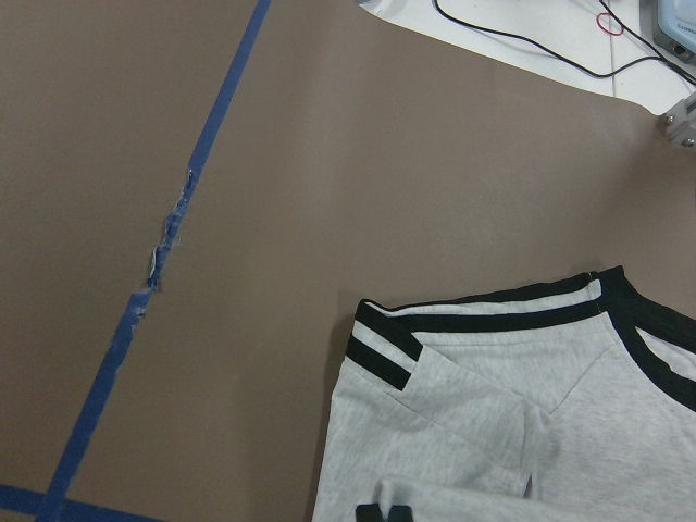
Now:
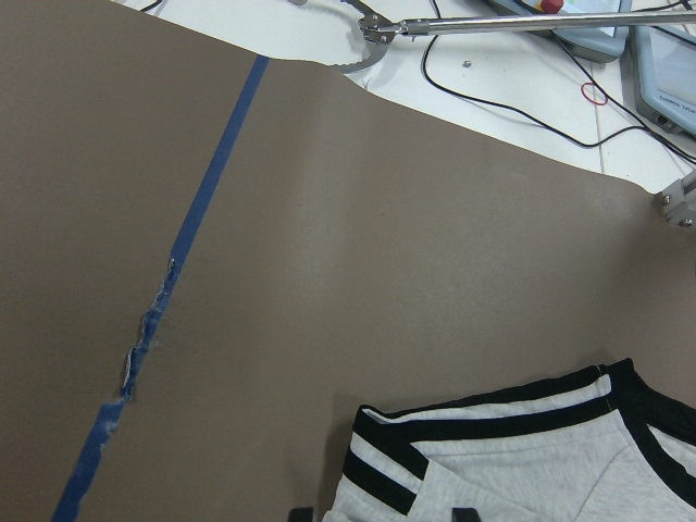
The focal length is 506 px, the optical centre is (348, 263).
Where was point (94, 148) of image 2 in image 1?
[114, 69]
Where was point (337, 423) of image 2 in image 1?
[341, 316]
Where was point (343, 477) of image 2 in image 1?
[345, 359]
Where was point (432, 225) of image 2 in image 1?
[434, 143]
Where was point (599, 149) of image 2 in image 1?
[612, 79]
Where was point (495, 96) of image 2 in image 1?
[507, 26]
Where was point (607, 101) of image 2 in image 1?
[623, 31]
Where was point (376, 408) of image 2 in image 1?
[377, 302]
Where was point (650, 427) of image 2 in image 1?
[638, 330]
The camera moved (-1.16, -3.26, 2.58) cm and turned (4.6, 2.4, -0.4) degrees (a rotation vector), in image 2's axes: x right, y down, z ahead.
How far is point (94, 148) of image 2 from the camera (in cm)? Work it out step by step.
Match in image 1: (114, 69)
Lens distortion: small
With the camera's turn undone = (114, 69) rotated by (-4.6, -2.4, 0.4) degrees = (96, 109)
Shift in y = 109 - 148 = -39 px
Pixels from centre = 109 - 263 = -154 px
Depth = (focal length * move down - pixels from centre * move ahead) / shift = (506 * (-3.26) - (-154) * 2.58) / (-39) = (-1649.56 - (-397.32)) / (-39) = -1252.24 / (-39) = 32.1 cm
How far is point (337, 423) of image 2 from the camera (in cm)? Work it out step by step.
Match in image 1: (341, 316)
Lens distortion: small
With the camera's turn undone = (341, 316) rotated by (-4.6, -2.4, 0.4) degrees = (319, 357)
Shift in y = 357 - 423 = -66 px
Pixels from centre = 357 - 263 = 94 px
Depth = (focal length * move down - pixels from centre * move ahead) / shift = (506 * (-3.26) - 94 * 2.58) / (-66) = (-1649.56 - 242.52) / (-66) = -1892.08 / (-66) = 28.7 cm
